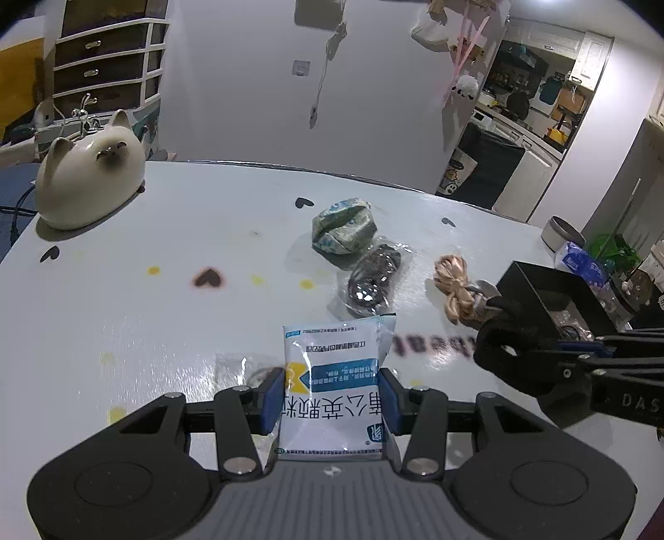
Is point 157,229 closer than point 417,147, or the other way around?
point 157,229

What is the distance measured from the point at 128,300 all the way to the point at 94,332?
4.7cm

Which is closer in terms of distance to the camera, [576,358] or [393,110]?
[576,358]

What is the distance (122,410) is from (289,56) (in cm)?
106.7

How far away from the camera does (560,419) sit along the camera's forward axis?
0.28 meters

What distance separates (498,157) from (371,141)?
0.64 metres

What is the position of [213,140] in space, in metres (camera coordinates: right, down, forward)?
(-0.428, -0.592, 0.956)

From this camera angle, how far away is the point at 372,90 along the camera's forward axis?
35.25 inches

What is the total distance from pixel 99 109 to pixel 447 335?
3.351 feet

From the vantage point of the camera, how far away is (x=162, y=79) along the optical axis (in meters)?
0.73

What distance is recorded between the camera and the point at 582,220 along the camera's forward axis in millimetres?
1376

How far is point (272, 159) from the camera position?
105.6 cm

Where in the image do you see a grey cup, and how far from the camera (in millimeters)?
(560, 235), 561 millimeters

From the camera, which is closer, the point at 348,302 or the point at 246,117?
the point at 348,302

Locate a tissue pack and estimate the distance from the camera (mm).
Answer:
(581, 262), 487 mm

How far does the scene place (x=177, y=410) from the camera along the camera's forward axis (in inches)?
3.24

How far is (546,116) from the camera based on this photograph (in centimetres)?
190.8

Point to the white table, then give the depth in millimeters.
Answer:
(166, 249), 308 millimeters

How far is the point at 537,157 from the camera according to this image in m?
1.70

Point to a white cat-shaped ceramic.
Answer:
(89, 175)

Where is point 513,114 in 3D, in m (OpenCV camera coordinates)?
(1.663, -1.722, 2.069)
